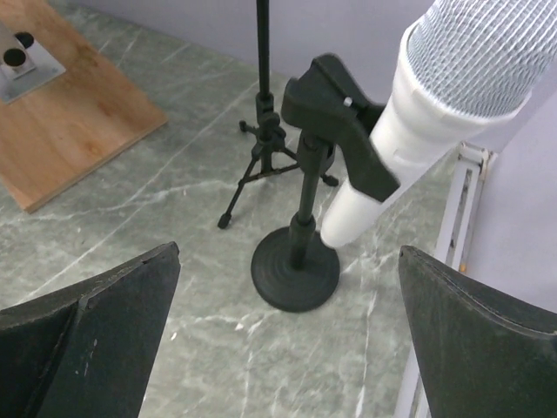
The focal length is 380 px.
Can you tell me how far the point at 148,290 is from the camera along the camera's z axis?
0.402 feet

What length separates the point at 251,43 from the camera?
0.605 meters

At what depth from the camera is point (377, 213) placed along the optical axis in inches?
9.00

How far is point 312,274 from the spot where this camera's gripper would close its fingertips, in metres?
0.314

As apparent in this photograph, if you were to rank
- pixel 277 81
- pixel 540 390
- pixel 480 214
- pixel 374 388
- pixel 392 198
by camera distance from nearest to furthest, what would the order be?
1. pixel 540 390
2. pixel 392 198
3. pixel 374 388
4. pixel 480 214
5. pixel 277 81

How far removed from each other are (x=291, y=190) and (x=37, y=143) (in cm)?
35.8

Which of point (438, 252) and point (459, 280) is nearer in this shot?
point (459, 280)

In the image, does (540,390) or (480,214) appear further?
(480,214)

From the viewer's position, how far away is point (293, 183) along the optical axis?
20.92 inches

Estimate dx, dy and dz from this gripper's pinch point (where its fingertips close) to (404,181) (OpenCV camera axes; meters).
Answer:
(0.059, -0.032, 0.035)

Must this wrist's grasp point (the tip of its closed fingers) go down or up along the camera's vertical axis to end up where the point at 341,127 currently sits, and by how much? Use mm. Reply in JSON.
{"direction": "up", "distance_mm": 60}

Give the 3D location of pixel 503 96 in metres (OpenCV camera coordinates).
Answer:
(0.073, -0.037, 0.117)

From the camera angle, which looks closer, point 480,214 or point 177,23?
point 480,214

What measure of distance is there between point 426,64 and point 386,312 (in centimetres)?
38.4

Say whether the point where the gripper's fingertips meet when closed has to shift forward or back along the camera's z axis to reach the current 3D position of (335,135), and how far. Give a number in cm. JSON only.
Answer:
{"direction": "forward", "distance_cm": 5.2}

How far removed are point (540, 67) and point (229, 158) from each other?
463mm

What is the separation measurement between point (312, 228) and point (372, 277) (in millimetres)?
169

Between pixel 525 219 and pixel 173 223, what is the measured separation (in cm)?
42.4

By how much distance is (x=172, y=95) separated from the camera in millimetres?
597

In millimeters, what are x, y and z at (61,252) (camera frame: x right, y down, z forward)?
(-269, 53, 483)

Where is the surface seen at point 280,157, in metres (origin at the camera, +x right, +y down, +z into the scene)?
(0.004, -0.074, 0.539)

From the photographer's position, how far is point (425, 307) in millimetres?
115

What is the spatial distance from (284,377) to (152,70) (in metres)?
0.503

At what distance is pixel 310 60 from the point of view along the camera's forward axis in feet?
1.905

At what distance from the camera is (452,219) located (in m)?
0.512

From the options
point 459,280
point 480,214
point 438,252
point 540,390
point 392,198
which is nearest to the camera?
point 540,390

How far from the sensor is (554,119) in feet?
1.374
